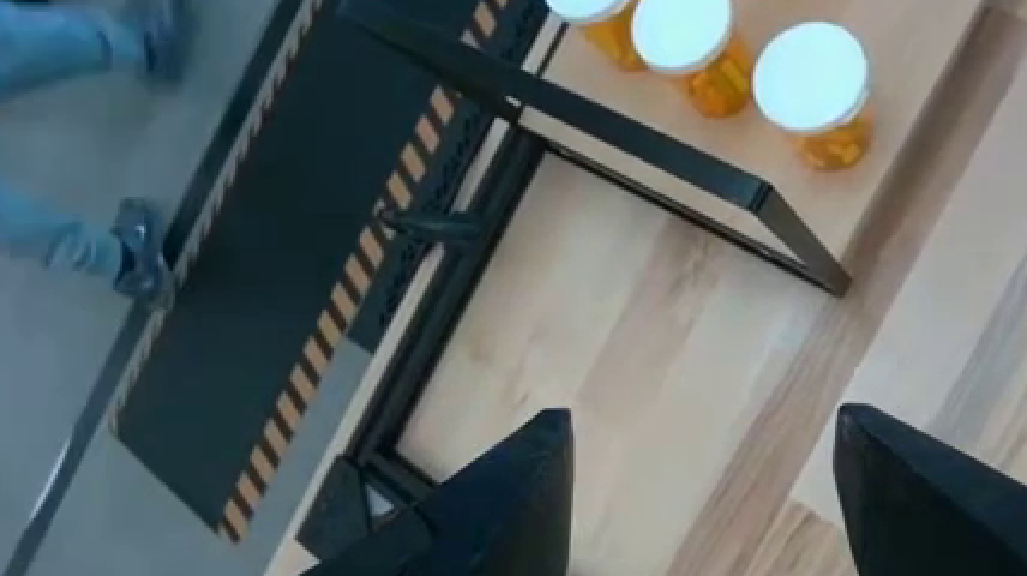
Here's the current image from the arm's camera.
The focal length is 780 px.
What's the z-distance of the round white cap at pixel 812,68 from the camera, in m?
Looks like 0.310 m.
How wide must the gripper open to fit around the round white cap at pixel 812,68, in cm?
It measures about 4.5 cm.
